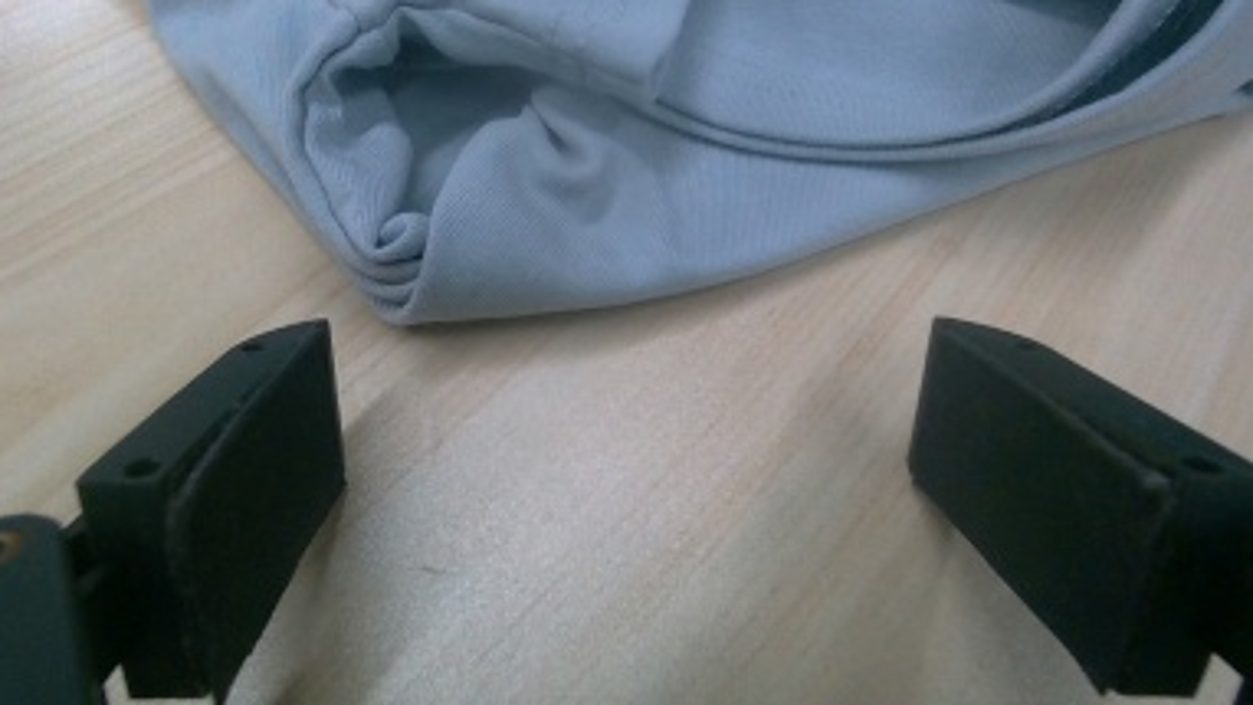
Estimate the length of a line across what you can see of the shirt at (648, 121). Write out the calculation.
Physical size ~ 18.6 cm
Opposite edges: (221, 121), (1185, 121)
Size in pixels = 1185 - 221 = 964 px
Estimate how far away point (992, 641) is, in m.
0.09
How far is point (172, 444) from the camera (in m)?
0.06
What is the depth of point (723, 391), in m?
0.11
